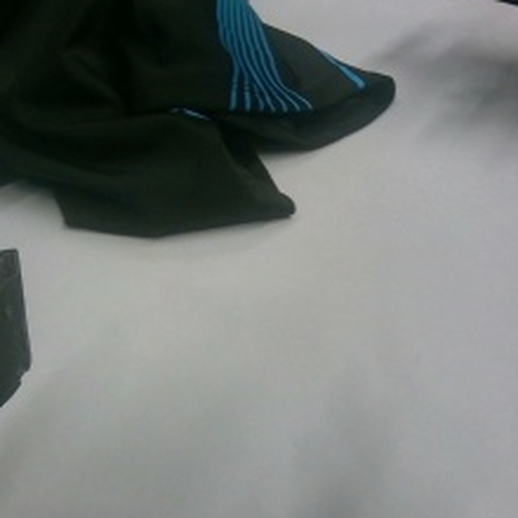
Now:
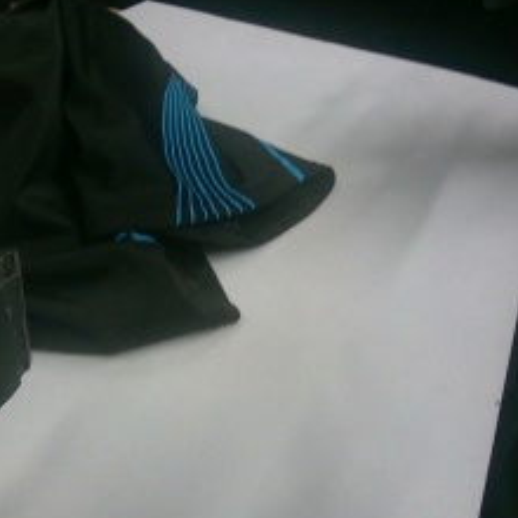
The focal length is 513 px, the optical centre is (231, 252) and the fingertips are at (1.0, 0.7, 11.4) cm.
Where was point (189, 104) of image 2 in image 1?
out of view
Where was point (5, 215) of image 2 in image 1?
[49, 74]
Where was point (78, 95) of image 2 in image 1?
out of view
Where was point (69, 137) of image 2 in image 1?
out of view
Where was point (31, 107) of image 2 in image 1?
out of view
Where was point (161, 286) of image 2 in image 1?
[213, 168]
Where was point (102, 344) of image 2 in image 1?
[148, 225]
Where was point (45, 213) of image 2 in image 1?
[91, 79]
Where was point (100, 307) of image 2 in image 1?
[147, 183]
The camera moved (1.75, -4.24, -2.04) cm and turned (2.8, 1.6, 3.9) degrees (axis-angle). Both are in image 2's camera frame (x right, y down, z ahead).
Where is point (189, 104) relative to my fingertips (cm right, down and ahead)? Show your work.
Match in image 1: out of view, so can't triangulate
Depth by eye ≈ 33.9 cm
Right of the camera = (x - centre x) · depth / focal length = (189 - 231) · 33.9 / 513 = -2.8 cm
Down from the camera = (y - centre y) · depth / focal length = (104 - 252) · 33.9 / 513 = -9.8 cm
Offset = (right, down, depth) - fingertips = (-2.8, -9.8, 33.9) - (1.0, 0.7, 11.4) = (-3.8, -10.5, 22.5) cm
If I closed now, would that point be between the fingertips? no
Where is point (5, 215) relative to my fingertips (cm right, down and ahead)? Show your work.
Match in image 1: (49, 74)
Lens distortion: small
With the camera's turn undone = (49, 74) rotated by (-2.8, -1.6, -3.9) degrees = (25, 113)
Parallax in y = 113 - 215 = -102 px
Pixels from centre = 113 - 252 = -139 px
Depth = (focal length · move down - pixels from centre · move ahead) / parallax = (513 · (-4.24) - (-139) · (-2.04)) / (-102) = (-2175.12 - 283.56) / (-102) = -2458.68 / (-102) = 24.1 cm
Right of the camera = (x - centre x) · depth / focal length = (5 - 231) · 24.1 / 513 = -10.6 cm
Down from the camera = (y - centre y) · depth / focal length = (215 - 252) · 24.1 / 513 = -1.7 cm
Offset = (right, down, depth) - fingertips = (-10.6, -1.7, 24.1) - (1.0, 0.7, 11.4) = (-11.6, -2.4, 12.7) cm
If I closed now, would that point be between the fingertips? no
